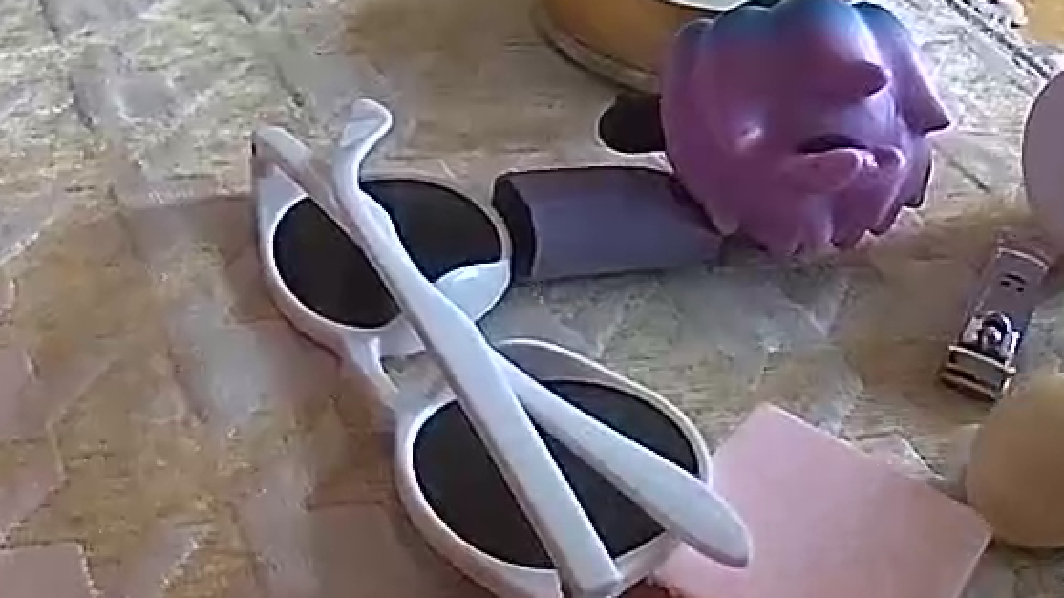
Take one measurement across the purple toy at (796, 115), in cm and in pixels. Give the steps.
True size ≈ 4.5 cm
Endpoints: (742, 7), (859, 239)
Size in pixels = √((859 - 742)² + (239 - 7)²) = 260 px
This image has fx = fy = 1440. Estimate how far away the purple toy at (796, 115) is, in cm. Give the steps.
Depth = focal length × true size / size in pixels = 1440 × 4.5 / 260 = 24.9 cm
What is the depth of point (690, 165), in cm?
24.2
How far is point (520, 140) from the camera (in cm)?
28.2
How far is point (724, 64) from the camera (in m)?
0.235
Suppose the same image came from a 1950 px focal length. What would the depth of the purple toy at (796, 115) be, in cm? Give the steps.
Depth = focal length × true size / size in pixels = 1950 × 4.5 / 260 = 33.8 cm
